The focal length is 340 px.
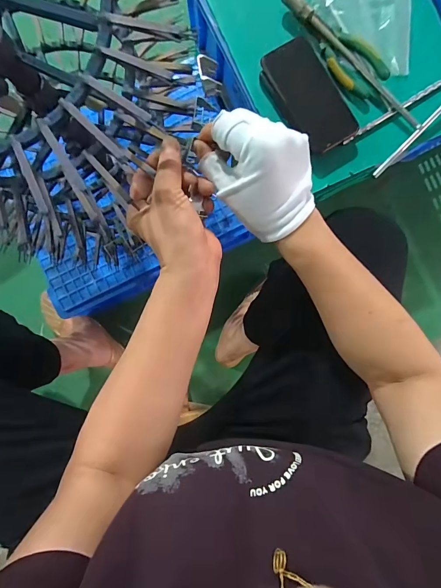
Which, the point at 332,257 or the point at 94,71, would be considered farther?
the point at 332,257

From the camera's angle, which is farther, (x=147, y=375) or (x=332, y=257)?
(x=332, y=257)

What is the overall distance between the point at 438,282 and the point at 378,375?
0.659 meters

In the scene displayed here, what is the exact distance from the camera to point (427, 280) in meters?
0.867

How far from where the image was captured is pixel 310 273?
0.333 metres

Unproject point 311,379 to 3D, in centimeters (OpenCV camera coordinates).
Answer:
(11.3, 10.6, 41.7)

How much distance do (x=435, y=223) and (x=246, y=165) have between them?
76.6 cm

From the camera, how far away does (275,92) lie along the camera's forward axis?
507 millimetres

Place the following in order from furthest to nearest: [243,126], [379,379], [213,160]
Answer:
[379,379] > [213,160] > [243,126]

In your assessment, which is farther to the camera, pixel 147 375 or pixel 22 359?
pixel 22 359

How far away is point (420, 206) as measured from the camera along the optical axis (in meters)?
0.842

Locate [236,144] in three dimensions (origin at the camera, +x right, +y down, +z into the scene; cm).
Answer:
(1.3, -12.4, 27.8)

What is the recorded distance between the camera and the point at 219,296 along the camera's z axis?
2.710 feet

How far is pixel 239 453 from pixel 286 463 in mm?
40

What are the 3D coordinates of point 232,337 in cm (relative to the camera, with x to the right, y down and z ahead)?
(2.4, 9.1, 69.6)

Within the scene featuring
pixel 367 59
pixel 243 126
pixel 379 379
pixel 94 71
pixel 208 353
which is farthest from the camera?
pixel 208 353

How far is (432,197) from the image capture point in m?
0.836

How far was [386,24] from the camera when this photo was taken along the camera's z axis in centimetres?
51.5

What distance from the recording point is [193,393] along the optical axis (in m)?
0.847

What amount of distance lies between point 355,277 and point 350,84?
0.351 meters

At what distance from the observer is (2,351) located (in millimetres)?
518

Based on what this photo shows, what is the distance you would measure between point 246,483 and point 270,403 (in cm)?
17.1
